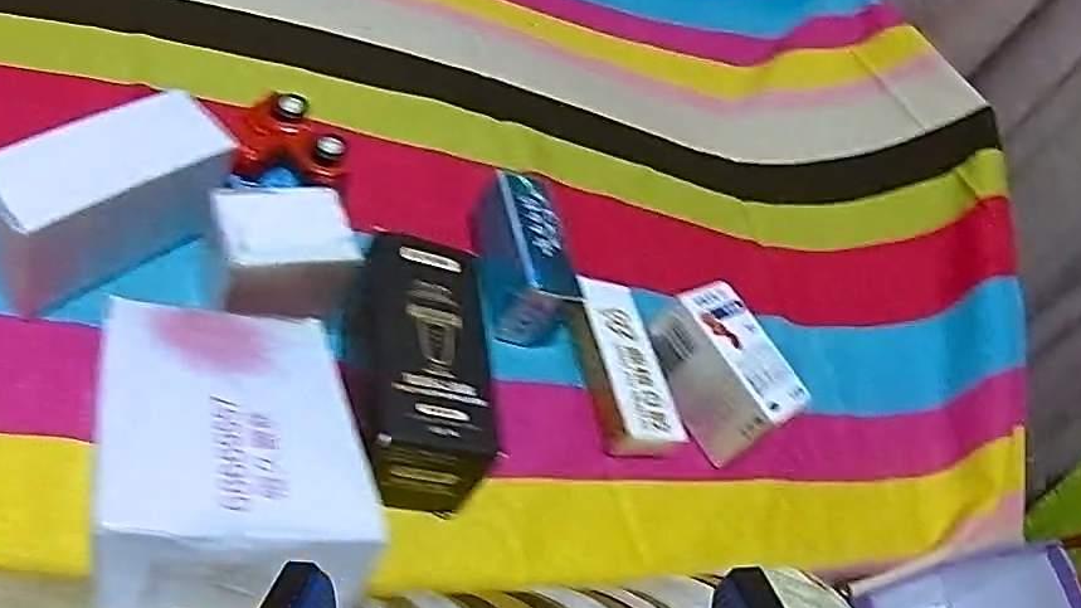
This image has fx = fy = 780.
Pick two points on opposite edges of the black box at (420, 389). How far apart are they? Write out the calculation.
Physical span ≈ 9.1 cm
Opposite edges: (401, 236), (436, 512)
Span in pixels = √((436 − 401)² + (512 − 236)²) = 278 px
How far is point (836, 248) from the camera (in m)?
0.50
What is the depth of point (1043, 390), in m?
1.01
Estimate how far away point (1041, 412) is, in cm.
102.0
